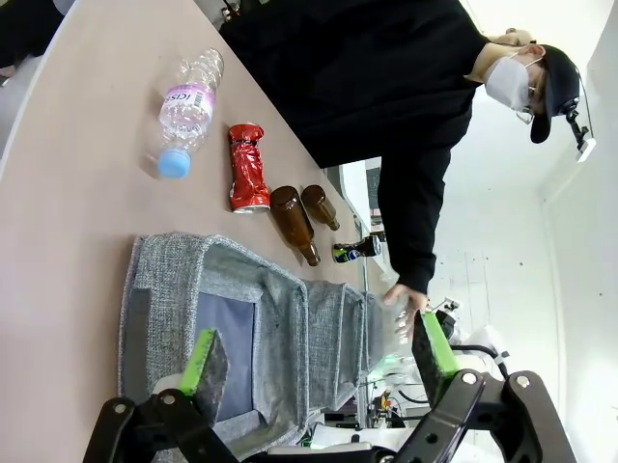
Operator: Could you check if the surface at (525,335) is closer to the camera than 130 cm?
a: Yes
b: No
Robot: b
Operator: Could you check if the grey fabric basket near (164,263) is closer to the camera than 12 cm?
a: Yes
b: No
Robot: b
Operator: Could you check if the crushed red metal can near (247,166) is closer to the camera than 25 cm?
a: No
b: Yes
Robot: a
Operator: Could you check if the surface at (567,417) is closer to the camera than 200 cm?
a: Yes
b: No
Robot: b
